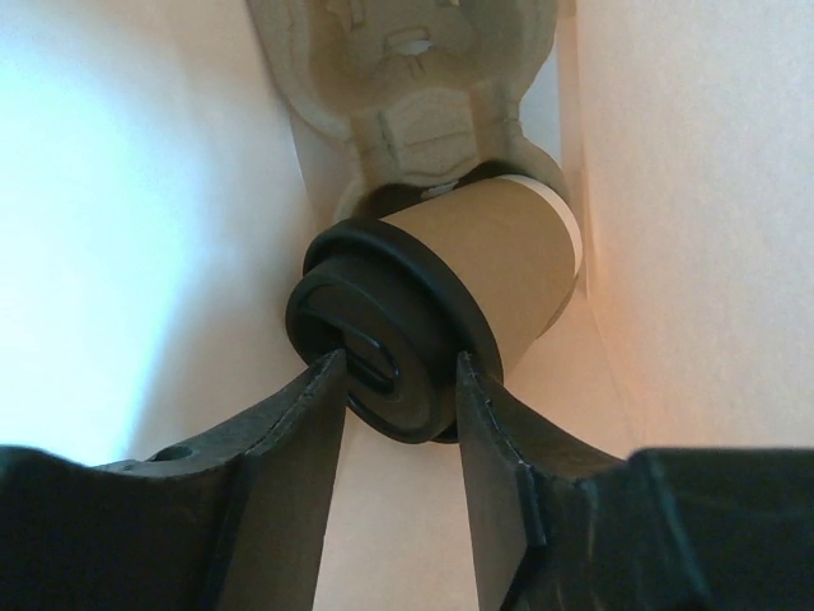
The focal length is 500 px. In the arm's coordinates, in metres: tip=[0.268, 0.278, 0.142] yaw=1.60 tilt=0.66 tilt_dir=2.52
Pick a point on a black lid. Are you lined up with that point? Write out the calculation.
Black lid: pixel (377, 295)
Going straight down, the gripper lands at: (383, 346)
Offset right in the picture ≈ -0.001 m
Offset up in the picture ≈ 0.016 m
Picture right, in the arm's axes = (cos(yaw), sin(yaw)) = (cos(1.60), sin(1.60)) = (-0.029, 1.000)
Picture up, in the arm's axes = (-sin(yaw), cos(yaw)) = (-1.000, -0.029)
Move = offset right × picture right + offset up × picture up = -0.001 × (-0.029, 1.000) + 0.016 × (-1.000, -0.029) = (-0.016, -0.001) m
Goal = tip + move = (0.268, 0.278) + (-0.016, -0.001) = (0.252, 0.277) m
Distance to move = √((-0.016)² + (-0.001)²) = 0.016 m
Lined up (within 0.02 m)? 0.016 < 0.02, so yes
